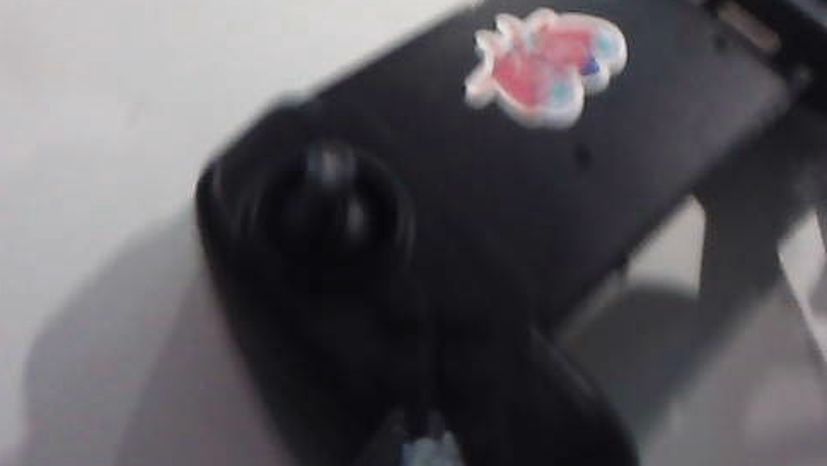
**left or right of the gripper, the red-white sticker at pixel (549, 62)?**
right

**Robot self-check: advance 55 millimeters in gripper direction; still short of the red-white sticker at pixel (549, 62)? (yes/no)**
Yes.

